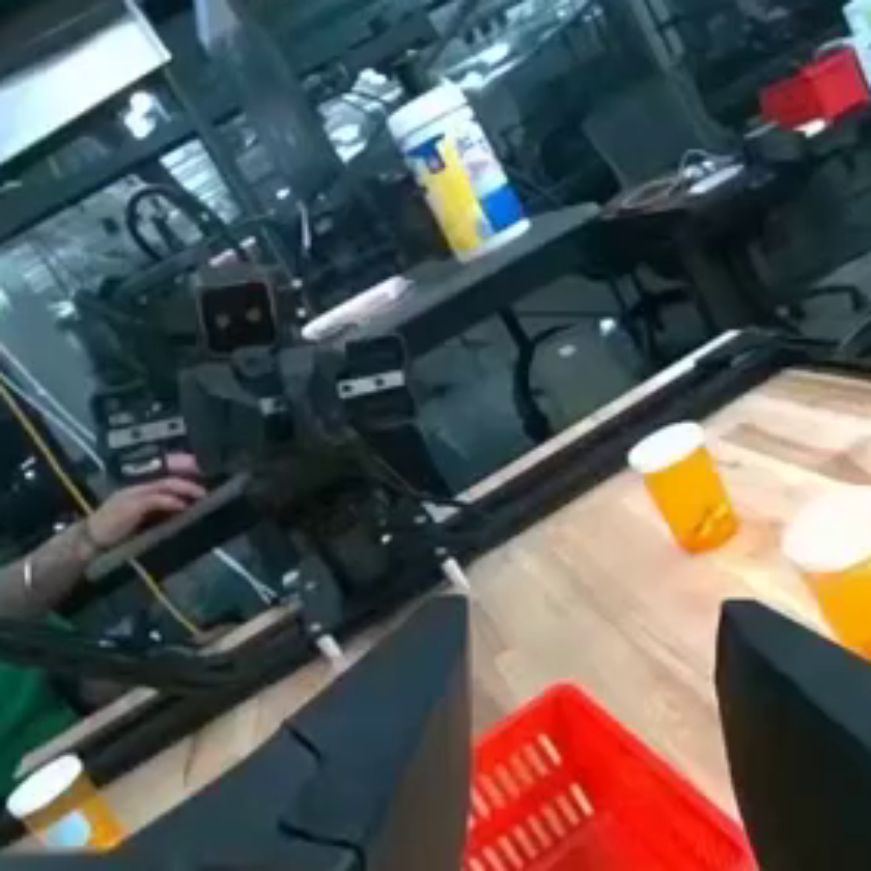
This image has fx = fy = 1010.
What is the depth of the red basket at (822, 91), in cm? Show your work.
True size ≈ 24.1 cm
Edges: (769, 117), (861, 71)
Apparent size = √((861 - 769)² + (117 - 71)²) = 103 px
Distance from the camera = focal length · true size / apparent size = 1010 · 24.1 / 103 = 236.3 cm
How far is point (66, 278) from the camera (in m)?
3.17
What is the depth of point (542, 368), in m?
3.95
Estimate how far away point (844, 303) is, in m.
3.64
